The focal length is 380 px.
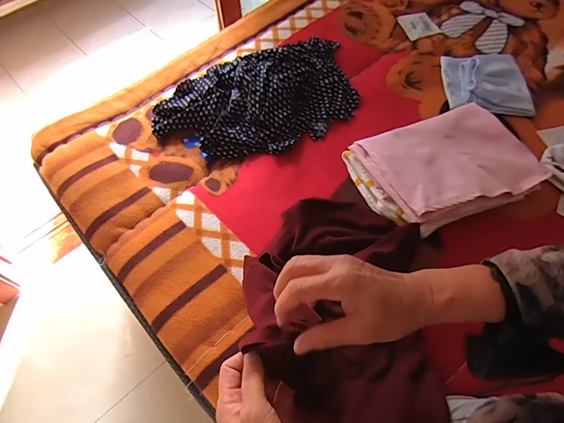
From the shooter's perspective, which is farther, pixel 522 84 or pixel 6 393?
pixel 6 393

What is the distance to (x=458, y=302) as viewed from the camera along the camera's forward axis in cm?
30.0

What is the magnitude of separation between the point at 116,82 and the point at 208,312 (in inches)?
52.31

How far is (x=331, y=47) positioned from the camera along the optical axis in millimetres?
773

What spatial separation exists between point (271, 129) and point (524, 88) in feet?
1.572

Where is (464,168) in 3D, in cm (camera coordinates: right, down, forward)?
(27.8, -6.5, 57.5)

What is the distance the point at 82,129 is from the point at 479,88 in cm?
72.9

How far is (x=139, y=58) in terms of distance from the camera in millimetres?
1557

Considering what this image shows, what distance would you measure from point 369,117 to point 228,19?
0.583 metres

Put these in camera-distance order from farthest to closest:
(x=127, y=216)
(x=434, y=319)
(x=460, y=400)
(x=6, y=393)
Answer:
(x=6, y=393)
(x=127, y=216)
(x=460, y=400)
(x=434, y=319)

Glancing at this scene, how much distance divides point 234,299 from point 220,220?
0.128 metres

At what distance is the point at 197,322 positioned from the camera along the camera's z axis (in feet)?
1.677

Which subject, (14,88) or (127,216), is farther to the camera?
(14,88)

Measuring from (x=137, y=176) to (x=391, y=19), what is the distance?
0.634 meters

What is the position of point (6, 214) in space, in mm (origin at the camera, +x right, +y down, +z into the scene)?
(-884, 9, 1208)

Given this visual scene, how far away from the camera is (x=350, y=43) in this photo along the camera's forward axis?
787 millimetres

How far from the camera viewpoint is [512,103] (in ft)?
2.226

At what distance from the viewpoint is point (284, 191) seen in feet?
2.003

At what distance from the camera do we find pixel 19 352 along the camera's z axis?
96.7 cm

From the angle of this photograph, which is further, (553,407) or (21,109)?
(21,109)

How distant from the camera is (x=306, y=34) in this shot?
802 mm

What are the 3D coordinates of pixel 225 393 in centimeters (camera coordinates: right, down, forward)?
(-4.8, 15.4, 31.8)

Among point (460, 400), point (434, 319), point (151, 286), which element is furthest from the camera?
point (151, 286)
